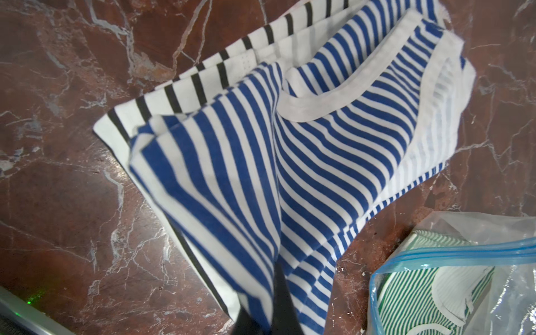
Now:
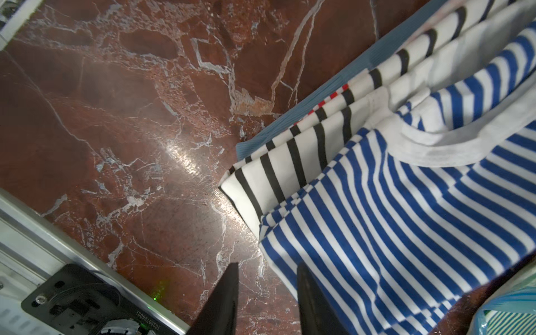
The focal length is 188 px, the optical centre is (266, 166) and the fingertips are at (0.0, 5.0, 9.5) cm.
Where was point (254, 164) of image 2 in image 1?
[128, 104]
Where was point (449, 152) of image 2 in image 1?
[317, 107]
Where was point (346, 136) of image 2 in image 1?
[225, 85]
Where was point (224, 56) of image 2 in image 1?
[122, 18]
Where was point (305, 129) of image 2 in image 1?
[184, 78]
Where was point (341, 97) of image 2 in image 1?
[218, 54]
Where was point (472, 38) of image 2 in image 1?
[320, 29]
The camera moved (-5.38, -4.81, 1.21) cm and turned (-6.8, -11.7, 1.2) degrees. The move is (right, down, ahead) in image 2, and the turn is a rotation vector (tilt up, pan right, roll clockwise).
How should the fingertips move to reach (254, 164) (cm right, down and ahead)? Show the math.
Same point in image 1: (128, 104)
Lens distortion: small
With the camera's turn undone = (128, 104) rotated by (6.8, 11.7, -1.2) degrees = (174, 90)
Parallax in x = 174 - 254 = -80 px
Pixels from centre = 174 - 266 = -92 px
Depth = (focal length · move right - pixels from centre · move ahead) / parallax = (188 · (-5.38) - (-92) · 1.21) / (-80) = (-1011.44 - (-111.32)) / (-80) = -900.12 / (-80) = 11.3 cm
Right of the camera = (x - centre x) · depth / focal length = (254 - 266) · 11.3 / 188 = -0.7 cm
Down from the camera = (y - centre y) · depth / focal length = (164 - 166) · 11.3 / 188 = -0.1 cm
Offset = (right, down, depth) - fingertips = (-0.7, -0.1, 11.3) - (0.0, 5.0, 9.5) = (-0.7, -5.1, 1.8) cm
Between the fingers? no
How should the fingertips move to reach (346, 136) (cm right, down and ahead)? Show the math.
Same point in image 1: (225, 85)
Lens distortion: small
With the camera's turn undone = (225, 85) rotated by (6.8, 11.7, -1.2) degrees = (261, 60)
Parallax in x = 261 - 346 = -85 px
Pixels from centre = 261 - 266 = -5 px
Depth = (focal length · move right - pixels from centre · move ahead) / parallax = (188 · (-5.38) - (-5) · 1.21) / (-85) = (-1011.44 - (-6.05)) / (-85) = -1005.39 / (-85) = 11.8 cm
Right of the camera = (x - centre x) · depth / focal length = (346 - 266) · 11.8 / 188 = 5.0 cm
Down from the camera = (y - centre y) · depth / focal length = (136 - 166) · 11.8 / 188 = -1.9 cm
Offset = (right, down, depth) - fingertips = (5.0, -1.9, 11.8) - (0.0, 5.0, 9.5) = (5.0, -6.9, 2.3) cm
Between the fingers? no
